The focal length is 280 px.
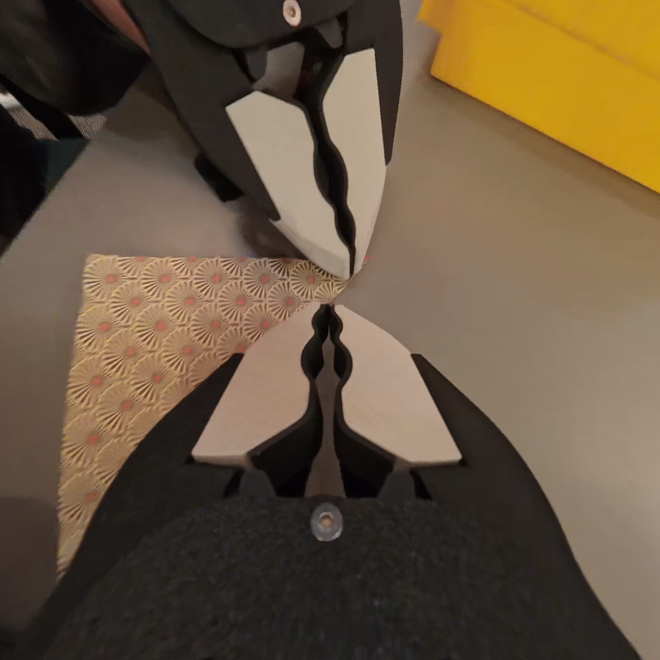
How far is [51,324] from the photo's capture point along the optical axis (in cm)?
14.9

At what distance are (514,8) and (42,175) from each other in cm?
37.1

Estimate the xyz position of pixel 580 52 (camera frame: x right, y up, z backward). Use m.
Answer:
(0.132, 0.147, -0.146)

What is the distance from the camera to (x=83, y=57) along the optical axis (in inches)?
6.59

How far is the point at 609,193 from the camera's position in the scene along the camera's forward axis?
0.189 metres

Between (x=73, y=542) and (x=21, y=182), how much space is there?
11.13 inches

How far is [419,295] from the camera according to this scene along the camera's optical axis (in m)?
0.168

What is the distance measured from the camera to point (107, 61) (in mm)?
176

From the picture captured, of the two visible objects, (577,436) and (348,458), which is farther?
(577,436)

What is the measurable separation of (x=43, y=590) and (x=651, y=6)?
0.380m

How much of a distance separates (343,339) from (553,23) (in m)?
0.199

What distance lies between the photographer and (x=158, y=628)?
38 mm

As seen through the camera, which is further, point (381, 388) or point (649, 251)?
point (649, 251)

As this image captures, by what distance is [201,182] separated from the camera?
0.557 ft

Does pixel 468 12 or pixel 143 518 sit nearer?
pixel 143 518

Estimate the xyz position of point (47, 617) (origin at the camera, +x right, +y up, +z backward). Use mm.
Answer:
(-42, -43, -42)

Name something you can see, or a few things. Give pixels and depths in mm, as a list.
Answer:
- paper (160, 321): 153 mm
- yellow box (553, 72): 160 mm

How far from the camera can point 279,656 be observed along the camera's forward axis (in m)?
0.036
